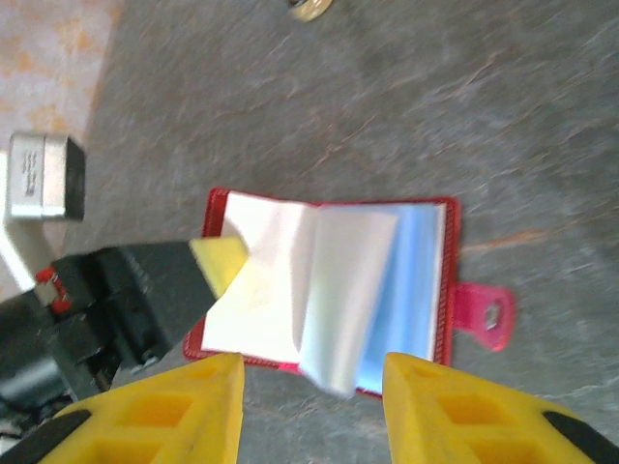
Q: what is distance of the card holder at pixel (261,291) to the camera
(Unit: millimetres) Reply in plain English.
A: The card holder at pixel (261,291) is at a depth of 238 mm.
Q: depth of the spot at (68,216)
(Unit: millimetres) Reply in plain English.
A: In camera coordinates, the spot at (68,216) has a depth of 184 mm.
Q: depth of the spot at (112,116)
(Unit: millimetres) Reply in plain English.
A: Seen from the camera, the spot at (112,116) lies at a depth of 500 mm.
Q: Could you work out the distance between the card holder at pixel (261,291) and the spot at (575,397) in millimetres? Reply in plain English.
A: The spot at (575,397) lies at a distance from the card holder at pixel (261,291) of about 166 mm.
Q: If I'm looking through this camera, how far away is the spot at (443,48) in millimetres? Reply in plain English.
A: The distance from the camera to the spot at (443,48) comes out to 213 mm.
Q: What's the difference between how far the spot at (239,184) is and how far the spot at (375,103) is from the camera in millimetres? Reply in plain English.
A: The extra depth of the spot at (239,184) over the spot at (375,103) is 68 mm.
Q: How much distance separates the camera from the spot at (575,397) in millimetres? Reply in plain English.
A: Along the camera's viewing axis, the spot at (575,397) is 146 mm out.
